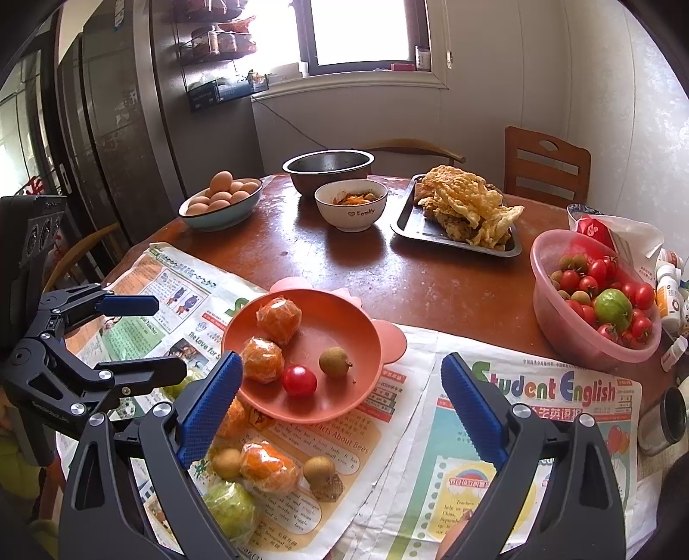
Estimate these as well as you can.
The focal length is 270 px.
Operator: how wide the white bowl at (348, 218) is?
1) 18.7 cm 2) 10.0 cm
Robot: 2) 10.0 cm
Operator: Tell me which of the red tomato at (300, 381) and the steel bowl at (319, 173) sits nearer to the lens.
1) the steel bowl 2) the red tomato
Robot: 2) the red tomato
Operator: So how far away from us is the white bowl at (348, 218) in this picture?
1) 181.6 cm 2) 63.2 cm 3) 107.2 cm 4) 37.3 cm
Robot: 4) 37.3 cm
